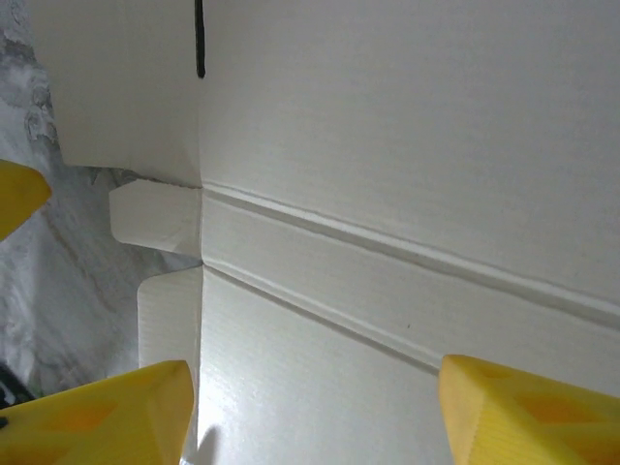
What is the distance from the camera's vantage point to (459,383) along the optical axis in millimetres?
81

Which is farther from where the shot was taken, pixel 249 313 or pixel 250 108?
pixel 249 313

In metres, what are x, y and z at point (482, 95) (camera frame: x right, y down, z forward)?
(0.051, -0.041, 0.113)

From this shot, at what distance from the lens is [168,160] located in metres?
0.200

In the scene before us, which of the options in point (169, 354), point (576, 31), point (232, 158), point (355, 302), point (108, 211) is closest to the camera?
point (576, 31)

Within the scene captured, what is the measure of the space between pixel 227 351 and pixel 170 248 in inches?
2.54

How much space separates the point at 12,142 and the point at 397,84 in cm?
32.8

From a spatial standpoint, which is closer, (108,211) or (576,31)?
(576,31)

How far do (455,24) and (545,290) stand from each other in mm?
85

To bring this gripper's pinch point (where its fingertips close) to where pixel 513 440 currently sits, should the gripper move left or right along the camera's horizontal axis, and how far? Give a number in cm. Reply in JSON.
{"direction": "right", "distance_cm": 3.2}

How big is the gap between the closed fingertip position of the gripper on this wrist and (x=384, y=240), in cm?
6.2

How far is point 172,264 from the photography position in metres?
0.214

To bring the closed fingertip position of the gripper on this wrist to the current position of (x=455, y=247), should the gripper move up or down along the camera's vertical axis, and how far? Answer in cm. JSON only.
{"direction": "up", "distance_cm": 3.1}

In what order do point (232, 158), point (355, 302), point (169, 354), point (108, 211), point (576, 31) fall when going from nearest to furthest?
point (576, 31)
point (355, 302)
point (232, 158)
point (169, 354)
point (108, 211)

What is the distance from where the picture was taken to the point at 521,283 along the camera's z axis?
0.116 meters

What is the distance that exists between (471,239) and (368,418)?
88 mm

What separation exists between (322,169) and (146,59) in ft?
0.394

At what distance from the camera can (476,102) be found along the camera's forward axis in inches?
4.50

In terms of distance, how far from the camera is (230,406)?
0.682 feet

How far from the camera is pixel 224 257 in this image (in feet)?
0.620

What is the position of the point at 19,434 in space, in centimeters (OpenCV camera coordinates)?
(-4.7, 3.3, 6.1)

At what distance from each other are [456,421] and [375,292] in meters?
0.065

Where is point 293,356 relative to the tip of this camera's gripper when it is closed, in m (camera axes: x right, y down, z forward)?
(-0.010, 0.022, 0.082)

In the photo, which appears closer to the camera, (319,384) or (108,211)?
(319,384)

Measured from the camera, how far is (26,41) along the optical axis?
0.858ft

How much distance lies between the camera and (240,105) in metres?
0.166

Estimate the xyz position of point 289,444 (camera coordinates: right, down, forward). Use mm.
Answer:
(-11, 105, 187)
